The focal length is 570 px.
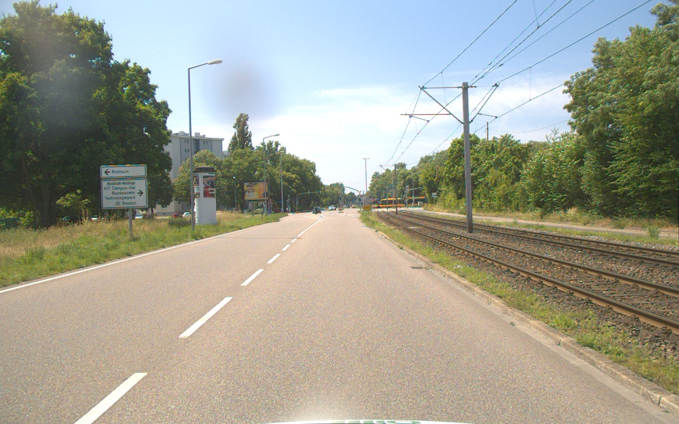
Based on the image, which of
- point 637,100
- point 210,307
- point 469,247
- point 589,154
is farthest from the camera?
point 589,154

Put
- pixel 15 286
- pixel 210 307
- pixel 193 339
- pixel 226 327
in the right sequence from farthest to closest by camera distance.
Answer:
pixel 15 286, pixel 210 307, pixel 226 327, pixel 193 339

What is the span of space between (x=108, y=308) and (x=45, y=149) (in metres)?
38.5

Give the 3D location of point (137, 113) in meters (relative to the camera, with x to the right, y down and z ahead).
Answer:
(-14.64, -6.38, 40.34)

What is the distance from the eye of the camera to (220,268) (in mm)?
14147

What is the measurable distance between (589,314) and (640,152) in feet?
84.8

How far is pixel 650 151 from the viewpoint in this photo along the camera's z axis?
3024cm

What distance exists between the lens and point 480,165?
69.4 m

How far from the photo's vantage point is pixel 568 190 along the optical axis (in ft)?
141

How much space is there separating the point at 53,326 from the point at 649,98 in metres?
26.8

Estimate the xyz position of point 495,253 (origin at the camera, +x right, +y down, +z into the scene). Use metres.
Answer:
(4.66, 1.32, 17.61)

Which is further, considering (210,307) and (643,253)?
(643,253)

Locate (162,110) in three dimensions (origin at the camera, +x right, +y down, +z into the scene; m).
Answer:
(-15.35, -7.91, 48.09)

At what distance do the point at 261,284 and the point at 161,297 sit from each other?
2148 mm

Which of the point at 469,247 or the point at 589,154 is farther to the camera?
the point at 589,154

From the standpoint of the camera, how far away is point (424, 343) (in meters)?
6.47

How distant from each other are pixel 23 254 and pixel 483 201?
201 feet

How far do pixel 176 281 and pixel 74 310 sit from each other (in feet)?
10.6

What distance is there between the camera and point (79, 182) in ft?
123

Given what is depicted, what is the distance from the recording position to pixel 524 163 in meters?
55.3

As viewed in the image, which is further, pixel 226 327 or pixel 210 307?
pixel 210 307

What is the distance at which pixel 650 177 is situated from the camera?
30.0 m

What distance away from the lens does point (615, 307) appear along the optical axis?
834 cm
